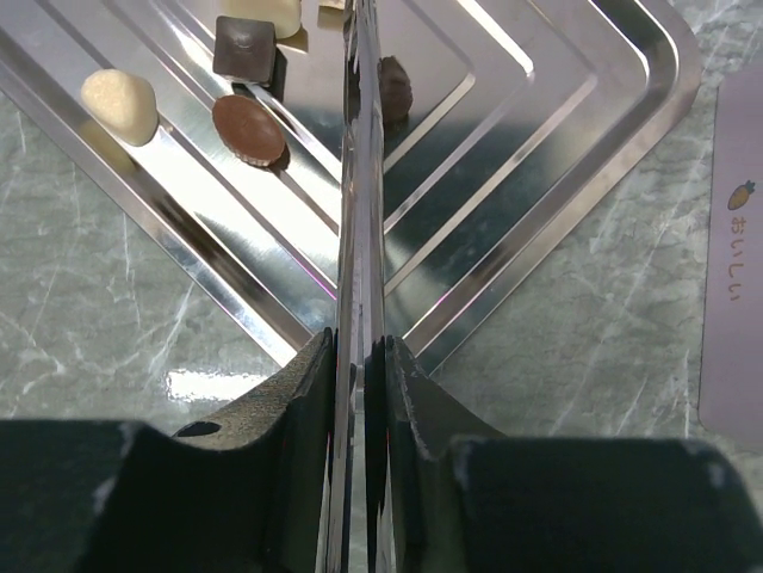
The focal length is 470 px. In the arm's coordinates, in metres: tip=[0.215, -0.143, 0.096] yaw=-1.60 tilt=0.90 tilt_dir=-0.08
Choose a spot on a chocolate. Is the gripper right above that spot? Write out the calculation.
Chocolate: at (247, 130)
Where the gripper would land: (357, 327)
Error right in the image ≈ -0.053 m
Error up in the image ≈ 0.091 m
Image right, in the arm's axes = (cos(yaw), sin(yaw)) = (cos(-1.60), sin(-1.60)) = (-0.029, -1.000)
Image up, in the arm's axes = (-sin(yaw), cos(yaw)) = (1.000, -0.029)
Move = error right · image right + error up · image up = -0.053 · (-0.029, -1.000) + 0.091 · (1.000, -0.029) = (0.093, 0.050) m
New position = tip + move = (0.215, -0.143) + (0.093, 0.050) = (0.308, -0.093) m
Distance to move = √(0.093² + 0.050²) = 0.106 m
Lined up (within 0.02 m)? 0.106 ≥ 0.02, so no
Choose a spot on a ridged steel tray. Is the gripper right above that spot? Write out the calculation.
Ridged steel tray: at (544, 96)
Where the gripper would land: (357, 327)
Error right in the image ≈ 0.093 m
Error up in the image ≈ 0.119 m
Image right, in the arm's axes = (cos(yaw), sin(yaw)) = (cos(-1.60), sin(-1.60)) = (-0.029, -1.000)
Image up, in the arm's axes = (-sin(yaw), cos(yaw)) = (1.000, -0.029)
Move = error right · image right + error up · image up = 0.093 · (-0.029, -1.000) + 0.119 · (1.000, -0.029) = (0.116, -0.096) m
New position = tip + move = (0.215, -0.143) + (0.116, -0.096) = (0.331, -0.239) m
Distance to move = √(0.116² + (-0.096)²) = 0.151 m
Lined up (within 0.02 m)? 0.151 ≥ 0.02, so no
